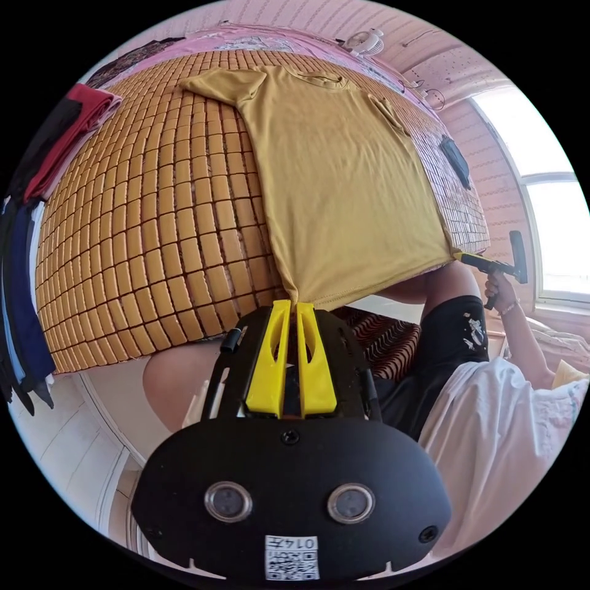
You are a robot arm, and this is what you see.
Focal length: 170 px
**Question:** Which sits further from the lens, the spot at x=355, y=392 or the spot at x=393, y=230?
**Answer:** The spot at x=393, y=230.

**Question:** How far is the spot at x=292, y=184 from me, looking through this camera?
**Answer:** Approx. 20.5 cm.

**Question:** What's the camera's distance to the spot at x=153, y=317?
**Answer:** Approx. 16.1 cm.

